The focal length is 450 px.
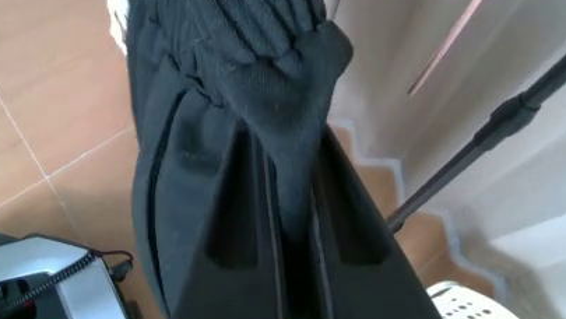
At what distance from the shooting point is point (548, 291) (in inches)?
45.85

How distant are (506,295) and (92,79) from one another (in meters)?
1.421

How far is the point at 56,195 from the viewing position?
1.262 metres

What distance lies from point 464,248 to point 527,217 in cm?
29.9

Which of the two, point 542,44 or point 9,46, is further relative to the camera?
point 9,46

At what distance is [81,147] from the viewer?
4.393 ft

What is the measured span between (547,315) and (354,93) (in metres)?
0.775

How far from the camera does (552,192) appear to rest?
970mm

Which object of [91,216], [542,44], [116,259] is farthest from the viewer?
[91,216]

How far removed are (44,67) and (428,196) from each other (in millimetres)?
1282

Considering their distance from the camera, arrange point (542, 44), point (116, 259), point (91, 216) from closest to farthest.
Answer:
point (542, 44)
point (116, 259)
point (91, 216)

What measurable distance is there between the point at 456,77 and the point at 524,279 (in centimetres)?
56.8

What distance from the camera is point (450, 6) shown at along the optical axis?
868 mm

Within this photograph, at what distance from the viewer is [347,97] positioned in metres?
1.390

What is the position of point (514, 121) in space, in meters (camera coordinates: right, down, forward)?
(0.263, -0.044, 0.534)

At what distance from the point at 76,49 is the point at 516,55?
1315 millimetres

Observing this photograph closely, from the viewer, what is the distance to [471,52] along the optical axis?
3.202ft

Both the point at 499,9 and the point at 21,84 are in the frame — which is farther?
the point at 21,84

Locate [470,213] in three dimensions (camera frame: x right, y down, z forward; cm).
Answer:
(51.0, 14.7, 128.6)

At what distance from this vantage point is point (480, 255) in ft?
4.273

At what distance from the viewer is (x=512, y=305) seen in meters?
1.319

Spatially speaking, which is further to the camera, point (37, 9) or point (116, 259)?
point (37, 9)

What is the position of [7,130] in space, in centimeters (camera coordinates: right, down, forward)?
(-85.3, -8.8, 131.5)
